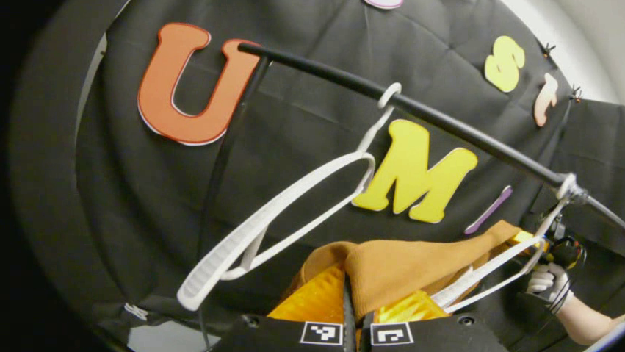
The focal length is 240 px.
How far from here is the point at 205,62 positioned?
16.82 inches

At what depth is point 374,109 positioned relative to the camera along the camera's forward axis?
50.6cm

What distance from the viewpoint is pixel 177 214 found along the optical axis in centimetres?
55.1

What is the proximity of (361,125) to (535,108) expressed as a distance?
2.366 ft

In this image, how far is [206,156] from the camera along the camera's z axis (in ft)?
1.64

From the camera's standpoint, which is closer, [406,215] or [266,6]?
[266,6]

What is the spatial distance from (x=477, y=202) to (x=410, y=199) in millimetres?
315

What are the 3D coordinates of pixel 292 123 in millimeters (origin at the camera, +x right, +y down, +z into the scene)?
(-46, -128, 498)

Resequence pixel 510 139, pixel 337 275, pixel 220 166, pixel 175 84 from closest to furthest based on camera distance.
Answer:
pixel 337 275, pixel 220 166, pixel 175 84, pixel 510 139

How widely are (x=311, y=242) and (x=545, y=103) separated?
1052mm

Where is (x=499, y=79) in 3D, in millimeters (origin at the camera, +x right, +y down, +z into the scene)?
(577, -344, 507)

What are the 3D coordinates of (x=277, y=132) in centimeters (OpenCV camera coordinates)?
(-7.7, -10.5, 50.2)

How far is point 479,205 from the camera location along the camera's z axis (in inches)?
26.75

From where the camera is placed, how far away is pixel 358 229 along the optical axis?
0.63m

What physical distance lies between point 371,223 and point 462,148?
1.177 feet

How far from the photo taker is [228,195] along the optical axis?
53.8cm

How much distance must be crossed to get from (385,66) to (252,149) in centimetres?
37.6

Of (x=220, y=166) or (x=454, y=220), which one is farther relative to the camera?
(x=454, y=220)

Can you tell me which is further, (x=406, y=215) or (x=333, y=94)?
(x=406, y=215)

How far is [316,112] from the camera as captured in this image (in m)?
0.50

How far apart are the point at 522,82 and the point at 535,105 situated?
0.415ft

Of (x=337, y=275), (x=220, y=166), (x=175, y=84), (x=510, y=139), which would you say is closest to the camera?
(x=337, y=275)

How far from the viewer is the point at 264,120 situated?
48.8 centimetres
